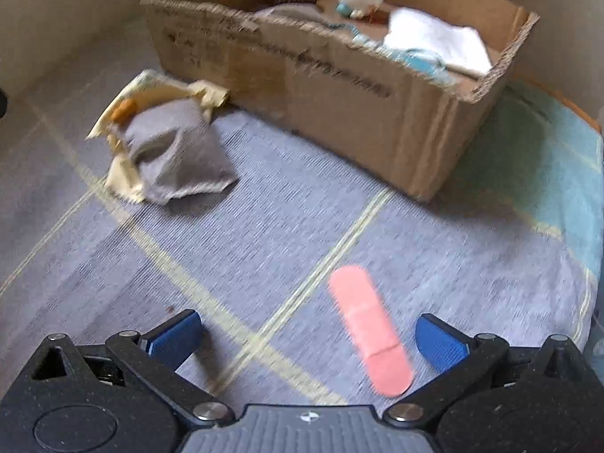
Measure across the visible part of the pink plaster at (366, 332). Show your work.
True size ≈ 2.1 cm
Edge pixels: (351, 340), (392, 321)
Size in the image = √((392 − 351)² + (340 − 321)²) = 45 px
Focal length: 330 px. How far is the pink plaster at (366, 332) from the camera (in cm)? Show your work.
Distance = focal length × true size / size in the image = 330 × 2.1 / 45 = 15.4 cm
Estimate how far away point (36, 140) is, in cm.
22.0
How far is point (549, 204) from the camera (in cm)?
18.5
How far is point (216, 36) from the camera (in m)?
0.175
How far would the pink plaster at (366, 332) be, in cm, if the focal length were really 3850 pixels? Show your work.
Distance = focal length × true size / size in the image = 3850 × 2.1 / 45 = 179.7 cm
